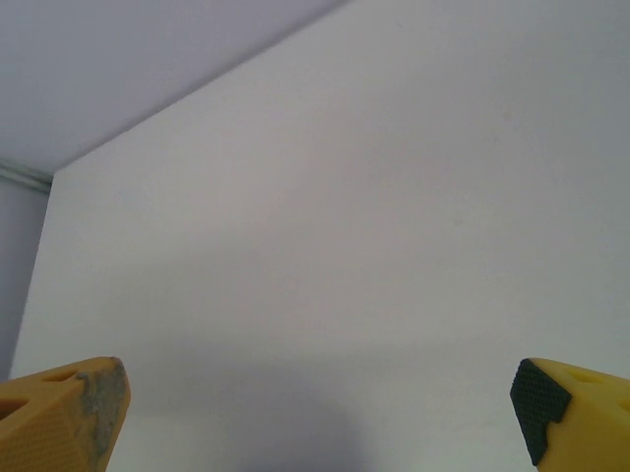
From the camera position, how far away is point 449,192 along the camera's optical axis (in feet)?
1.073

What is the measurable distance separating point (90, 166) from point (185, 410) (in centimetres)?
49.6

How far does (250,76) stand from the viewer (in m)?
0.517

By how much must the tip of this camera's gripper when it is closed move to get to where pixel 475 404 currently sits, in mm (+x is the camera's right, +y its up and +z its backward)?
(112, -85, -179)

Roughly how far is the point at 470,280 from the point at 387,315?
7.3cm

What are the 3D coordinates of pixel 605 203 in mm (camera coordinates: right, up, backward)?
(202, 23, -266)

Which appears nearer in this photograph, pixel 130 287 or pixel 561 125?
pixel 561 125

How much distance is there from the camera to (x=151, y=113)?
647 millimetres

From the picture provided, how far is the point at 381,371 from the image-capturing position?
0.314 m

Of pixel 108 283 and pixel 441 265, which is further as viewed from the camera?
pixel 108 283

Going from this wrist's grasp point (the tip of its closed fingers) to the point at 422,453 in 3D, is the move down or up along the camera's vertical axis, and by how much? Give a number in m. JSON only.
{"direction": "down", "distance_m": 0.126}

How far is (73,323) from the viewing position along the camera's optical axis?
1.872ft

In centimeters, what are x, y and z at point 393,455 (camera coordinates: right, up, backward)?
(5.8, -16.8, -29.1)

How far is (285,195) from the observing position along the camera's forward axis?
422mm

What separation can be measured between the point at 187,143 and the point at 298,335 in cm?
33.7

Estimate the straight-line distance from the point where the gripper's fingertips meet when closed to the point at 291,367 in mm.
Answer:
280

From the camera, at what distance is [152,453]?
1.368 ft

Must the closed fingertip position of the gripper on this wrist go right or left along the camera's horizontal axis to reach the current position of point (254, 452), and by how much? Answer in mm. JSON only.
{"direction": "left", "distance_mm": 59}

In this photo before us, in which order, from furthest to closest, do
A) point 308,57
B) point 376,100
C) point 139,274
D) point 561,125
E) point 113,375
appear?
point 139,274
point 308,57
point 376,100
point 561,125
point 113,375

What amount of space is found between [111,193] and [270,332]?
409mm

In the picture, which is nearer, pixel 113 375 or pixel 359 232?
pixel 113 375

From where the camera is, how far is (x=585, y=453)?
7.0 cm

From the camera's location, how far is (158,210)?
21.12 inches

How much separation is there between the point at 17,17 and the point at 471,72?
1.769ft

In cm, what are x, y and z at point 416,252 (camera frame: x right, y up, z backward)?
(8.5, -1.4, -32.7)

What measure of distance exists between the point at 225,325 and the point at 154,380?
12.2 centimetres

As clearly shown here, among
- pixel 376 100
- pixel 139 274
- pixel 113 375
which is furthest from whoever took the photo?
pixel 139 274
